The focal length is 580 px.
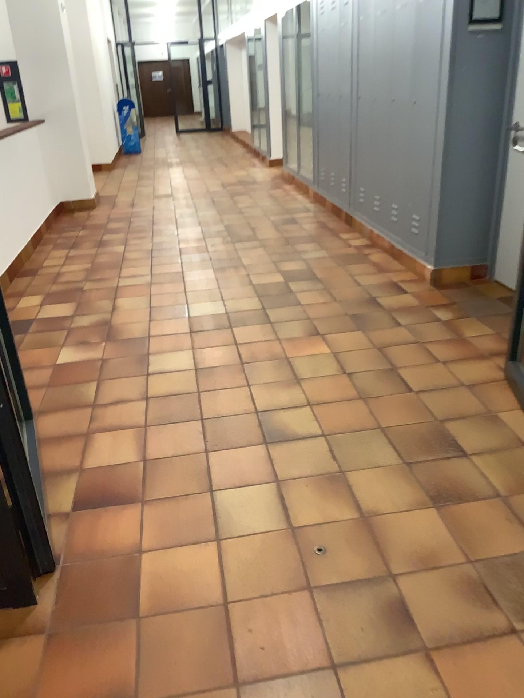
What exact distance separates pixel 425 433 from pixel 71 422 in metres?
1.54

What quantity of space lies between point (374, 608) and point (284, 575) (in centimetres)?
28

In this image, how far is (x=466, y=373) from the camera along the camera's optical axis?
2.83m

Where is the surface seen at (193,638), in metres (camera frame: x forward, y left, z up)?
(1.57, 0.18, -0.80)

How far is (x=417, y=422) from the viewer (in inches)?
97.1

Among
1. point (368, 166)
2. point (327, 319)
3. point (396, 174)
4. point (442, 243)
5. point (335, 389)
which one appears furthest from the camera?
point (368, 166)

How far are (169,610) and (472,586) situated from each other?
868mm

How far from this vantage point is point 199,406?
2662 millimetres

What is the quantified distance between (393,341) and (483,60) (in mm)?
1835

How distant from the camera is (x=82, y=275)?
15.0 ft

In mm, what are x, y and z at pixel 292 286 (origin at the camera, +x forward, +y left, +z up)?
(4113, -220, 389)

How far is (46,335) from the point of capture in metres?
3.51

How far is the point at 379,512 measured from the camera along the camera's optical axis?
1967 mm

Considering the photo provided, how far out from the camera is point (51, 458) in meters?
2.36

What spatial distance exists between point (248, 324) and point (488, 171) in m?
1.88

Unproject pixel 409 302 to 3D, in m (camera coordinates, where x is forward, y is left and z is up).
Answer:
(3.73, -0.95, 0.25)

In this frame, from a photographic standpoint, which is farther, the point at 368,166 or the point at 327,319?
the point at 368,166

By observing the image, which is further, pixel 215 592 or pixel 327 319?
pixel 327 319

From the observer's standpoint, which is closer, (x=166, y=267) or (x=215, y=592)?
(x=215, y=592)

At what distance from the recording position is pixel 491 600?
5.34 ft

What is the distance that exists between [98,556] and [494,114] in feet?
11.2

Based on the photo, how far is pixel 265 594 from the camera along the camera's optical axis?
5.53 ft

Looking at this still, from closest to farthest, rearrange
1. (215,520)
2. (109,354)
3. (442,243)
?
(215,520) → (109,354) → (442,243)
